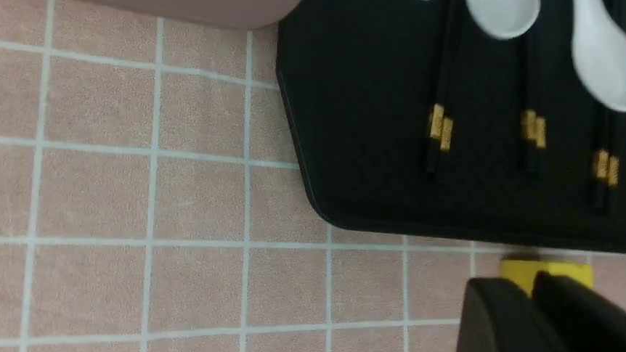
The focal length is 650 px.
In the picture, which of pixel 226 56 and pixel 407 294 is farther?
pixel 407 294

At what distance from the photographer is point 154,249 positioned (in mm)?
286

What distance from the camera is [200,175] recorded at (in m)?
0.301

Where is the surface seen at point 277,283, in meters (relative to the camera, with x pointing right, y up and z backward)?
(-0.017, -0.052, -0.316)

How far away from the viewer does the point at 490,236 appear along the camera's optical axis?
379 mm

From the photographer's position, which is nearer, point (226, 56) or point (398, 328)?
point (226, 56)

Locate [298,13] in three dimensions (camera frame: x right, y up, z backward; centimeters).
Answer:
(-0.7, 8.3, -33.3)

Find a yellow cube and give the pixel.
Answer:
[547,271]

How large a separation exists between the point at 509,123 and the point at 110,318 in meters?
0.255

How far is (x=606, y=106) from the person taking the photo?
440 millimetres

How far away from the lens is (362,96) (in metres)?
0.349

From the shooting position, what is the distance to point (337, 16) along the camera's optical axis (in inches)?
13.67

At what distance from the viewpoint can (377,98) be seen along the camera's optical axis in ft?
1.162

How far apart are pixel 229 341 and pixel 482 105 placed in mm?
202

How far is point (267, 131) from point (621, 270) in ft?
0.867

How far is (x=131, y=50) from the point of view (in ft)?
0.954

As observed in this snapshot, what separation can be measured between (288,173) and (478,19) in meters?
0.158
